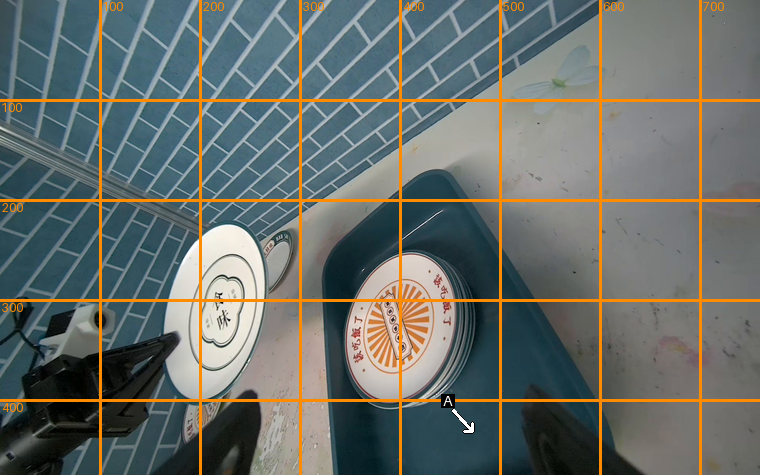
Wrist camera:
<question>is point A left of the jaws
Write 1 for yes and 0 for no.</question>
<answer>0</answer>
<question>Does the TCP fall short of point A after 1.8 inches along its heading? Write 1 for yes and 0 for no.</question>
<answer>1</answer>
